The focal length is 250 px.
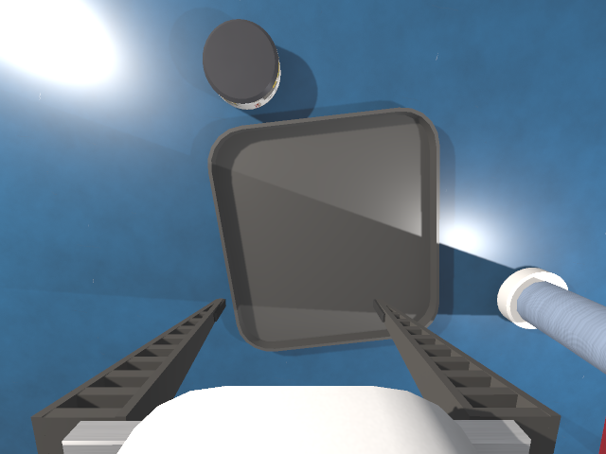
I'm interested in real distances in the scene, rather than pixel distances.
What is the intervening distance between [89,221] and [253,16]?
34.1 centimetres

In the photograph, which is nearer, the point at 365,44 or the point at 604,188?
the point at 365,44

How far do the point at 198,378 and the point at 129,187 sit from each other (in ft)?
1.01

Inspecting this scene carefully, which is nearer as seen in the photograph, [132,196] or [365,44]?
[365,44]

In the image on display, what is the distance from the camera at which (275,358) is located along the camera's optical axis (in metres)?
0.40

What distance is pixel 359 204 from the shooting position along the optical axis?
1.126 feet

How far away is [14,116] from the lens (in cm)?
31.6

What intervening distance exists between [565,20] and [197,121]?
46.8 cm

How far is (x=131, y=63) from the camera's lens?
0.31m

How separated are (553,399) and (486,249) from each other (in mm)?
304

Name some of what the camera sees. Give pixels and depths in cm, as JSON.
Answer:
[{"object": "can", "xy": [241, 63], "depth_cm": 27.7}, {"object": "tray", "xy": [329, 225], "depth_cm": 34.8}]

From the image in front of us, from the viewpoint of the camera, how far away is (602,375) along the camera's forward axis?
411mm

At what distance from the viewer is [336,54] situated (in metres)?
0.31

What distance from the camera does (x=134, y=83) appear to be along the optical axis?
0.31m

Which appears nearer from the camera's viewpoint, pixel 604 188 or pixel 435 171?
pixel 435 171

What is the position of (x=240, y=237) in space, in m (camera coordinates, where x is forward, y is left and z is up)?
(0.350, 0.088, -0.015)

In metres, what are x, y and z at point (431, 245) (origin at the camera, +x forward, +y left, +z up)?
(0.354, -0.181, -0.026)

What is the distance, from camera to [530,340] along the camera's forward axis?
39.5 centimetres
